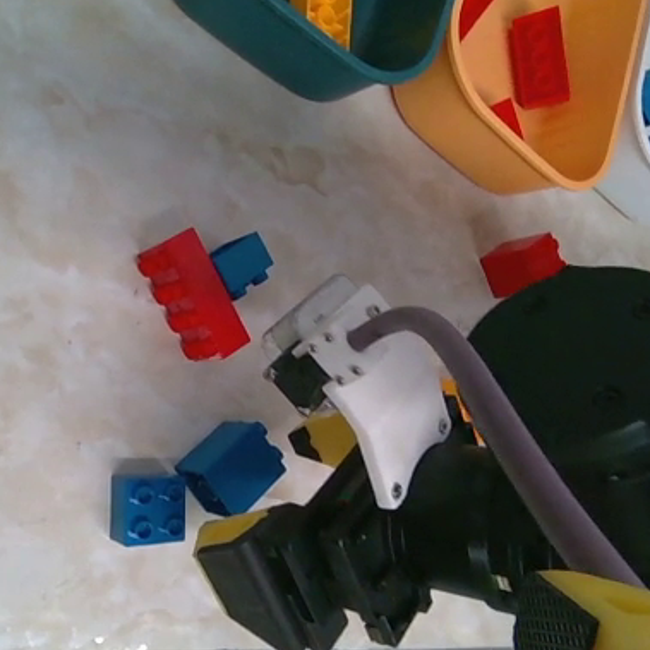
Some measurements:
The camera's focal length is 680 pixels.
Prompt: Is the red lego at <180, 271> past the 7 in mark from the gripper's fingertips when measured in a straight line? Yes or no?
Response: yes

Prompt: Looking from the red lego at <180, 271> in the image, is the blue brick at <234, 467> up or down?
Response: down

